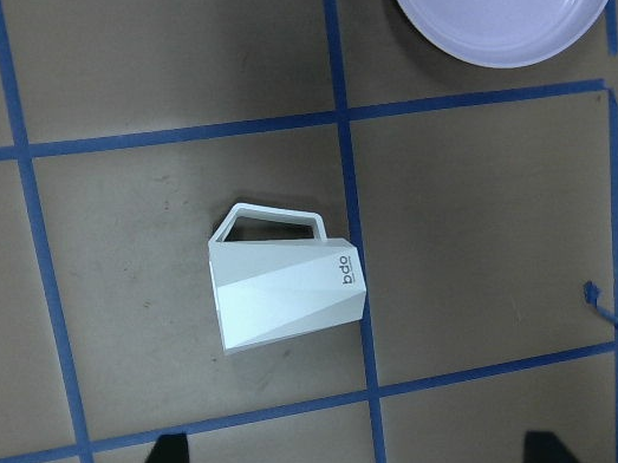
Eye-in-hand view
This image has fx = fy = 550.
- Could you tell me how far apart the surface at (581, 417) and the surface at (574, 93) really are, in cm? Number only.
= 30.0
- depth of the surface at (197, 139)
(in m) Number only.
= 0.415
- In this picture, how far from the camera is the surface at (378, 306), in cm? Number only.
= 45.9
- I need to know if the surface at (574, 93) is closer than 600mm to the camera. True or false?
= True
